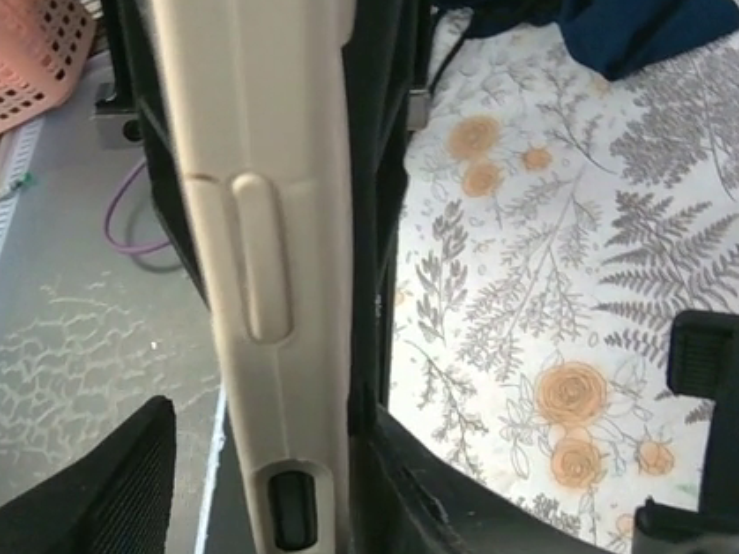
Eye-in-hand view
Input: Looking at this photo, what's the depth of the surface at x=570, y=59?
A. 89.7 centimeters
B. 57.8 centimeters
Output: B. 57.8 centimeters
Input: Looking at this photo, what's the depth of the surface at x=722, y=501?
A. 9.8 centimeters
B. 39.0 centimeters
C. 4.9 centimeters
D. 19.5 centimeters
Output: D. 19.5 centimeters
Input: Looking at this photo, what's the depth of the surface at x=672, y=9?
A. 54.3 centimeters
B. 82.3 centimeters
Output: A. 54.3 centimeters
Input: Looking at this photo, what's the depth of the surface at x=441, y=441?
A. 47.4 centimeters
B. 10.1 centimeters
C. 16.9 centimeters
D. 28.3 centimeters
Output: A. 47.4 centimeters
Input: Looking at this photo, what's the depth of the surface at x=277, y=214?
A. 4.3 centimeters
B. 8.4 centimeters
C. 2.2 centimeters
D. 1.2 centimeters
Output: B. 8.4 centimeters
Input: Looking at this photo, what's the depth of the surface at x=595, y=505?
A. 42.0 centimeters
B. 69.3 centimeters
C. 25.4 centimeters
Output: A. 42.0 centimeters
